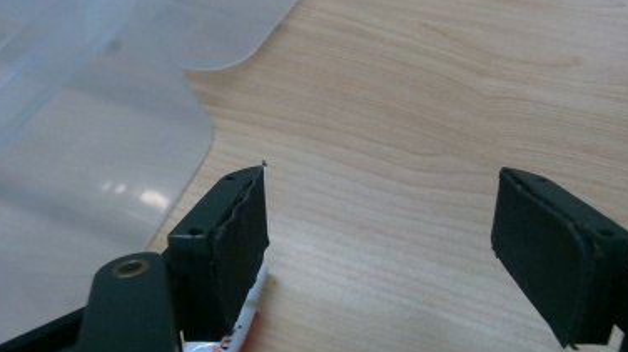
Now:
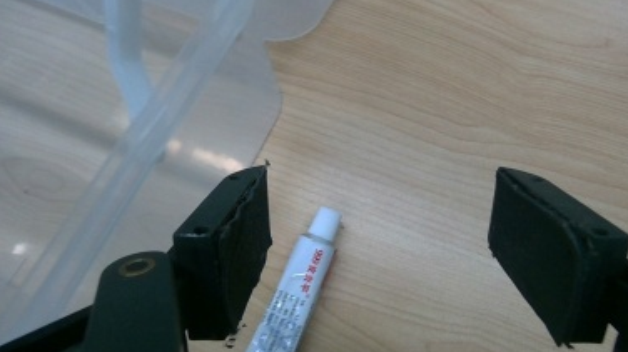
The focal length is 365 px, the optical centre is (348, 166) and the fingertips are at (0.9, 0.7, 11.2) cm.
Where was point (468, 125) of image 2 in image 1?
[427, 155]
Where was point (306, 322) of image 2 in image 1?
out of view
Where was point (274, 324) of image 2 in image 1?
out of view
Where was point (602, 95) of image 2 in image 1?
[577, 115]
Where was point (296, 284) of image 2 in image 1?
out of view
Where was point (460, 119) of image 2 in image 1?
[417, 148]
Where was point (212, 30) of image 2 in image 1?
[60, 26]
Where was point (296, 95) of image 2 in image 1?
[230, 130]
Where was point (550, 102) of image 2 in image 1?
[519, 125]
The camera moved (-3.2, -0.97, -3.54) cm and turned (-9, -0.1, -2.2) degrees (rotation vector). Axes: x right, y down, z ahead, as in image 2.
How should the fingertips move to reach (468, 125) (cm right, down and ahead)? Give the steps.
In image 1: (427, 155)
Lens distortion: small
With the camera's turn undone = (427, 155) rotated by (9, 0.1, 2.2) degrees = (430, 100)
Disparity in x = 430 − 468 = -38 px
Pixels from centre = 430 − 348 = 82 px
Depth = (focal length × move right − pixels from centre × move ahead) ÷ disparity = (365 × (-3.2) − 82 × (-3.54)) ÷ (-38) = (-1168 − (-290.28)) ÷ (-38) = -877.72 ÷ (-38) = 23.1 cm
Right of the camera = (x − centre x) × depth ÷ focal length = (468 − 348) × 23.1 ÷ 365 = 7.6 cm
Down from the camera = (y − centre y) × depth ÷ focal length = (125 − 166) × 23.1 ÷ 365 = -2.6 cm
From the fingertips = (right, down, depth) − fingertips = (7.6, -2.6, 23.1) − (0.9, 0.7, 11.2) = (6.7, -3.3, 11.9) cm
Is that point where the fingertips would close? no
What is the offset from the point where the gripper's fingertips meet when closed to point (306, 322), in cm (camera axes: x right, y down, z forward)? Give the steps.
In image 1: out of view, so can't triangulate
Estimated depth ≈ 18.0 cm
Right of the camera = (x − centre x) × depth ÷ focal length = (306 − 348) × 18.0 ÷ 365 = -2.1 cm
Down from the camera = (y − centre y) × depth ÷ focal length = (322 − 166) × 18.0 ÷ 365 = 7.7 cm
From the fingertips = (right, down, depth) − fingertips = (-2.1, 7.7, 18.0) − (0.9, 0.7, 11.2) = (-3.0, 7.0, 6.8) cm
Is that point where the fingertips would close? no
